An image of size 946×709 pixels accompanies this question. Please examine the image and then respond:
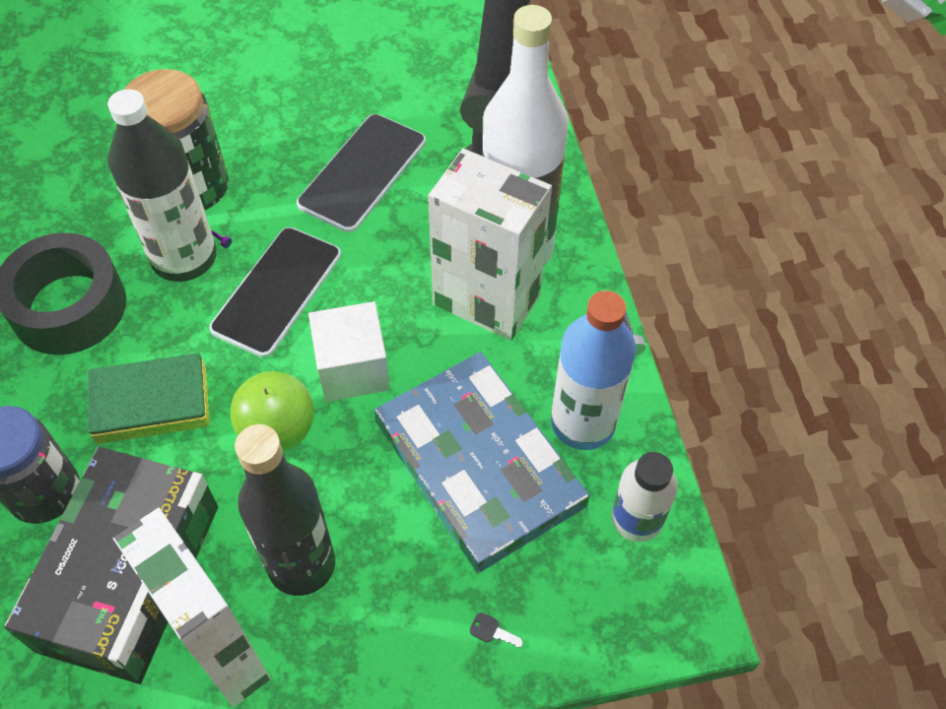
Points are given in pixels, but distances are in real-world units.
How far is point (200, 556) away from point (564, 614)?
0.320m

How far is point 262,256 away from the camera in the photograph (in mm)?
1091

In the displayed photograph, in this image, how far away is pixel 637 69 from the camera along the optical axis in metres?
2.497

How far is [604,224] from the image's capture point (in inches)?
44.36

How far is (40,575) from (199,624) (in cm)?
21.5

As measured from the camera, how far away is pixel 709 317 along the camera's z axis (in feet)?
7.004

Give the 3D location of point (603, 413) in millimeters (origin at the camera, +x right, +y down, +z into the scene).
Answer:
(114, 51, 929)

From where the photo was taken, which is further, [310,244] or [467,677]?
[310,244]

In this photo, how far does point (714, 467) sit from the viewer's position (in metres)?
1.963

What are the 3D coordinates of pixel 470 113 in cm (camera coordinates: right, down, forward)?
(-0.2, -23.4, 103.4)

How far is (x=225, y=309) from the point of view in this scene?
1.057m

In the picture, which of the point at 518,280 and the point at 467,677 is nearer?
the point at 467,677

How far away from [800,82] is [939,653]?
132.9cm

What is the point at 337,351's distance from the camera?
0.969 m

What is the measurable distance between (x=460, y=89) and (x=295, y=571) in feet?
2.028

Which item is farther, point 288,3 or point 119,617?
point 288,3

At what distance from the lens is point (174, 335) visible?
1051mm

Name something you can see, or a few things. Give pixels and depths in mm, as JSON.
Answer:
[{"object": "phone", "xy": [361, 172], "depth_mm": 1151}, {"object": "bottle", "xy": [644, 497], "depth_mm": 876}]
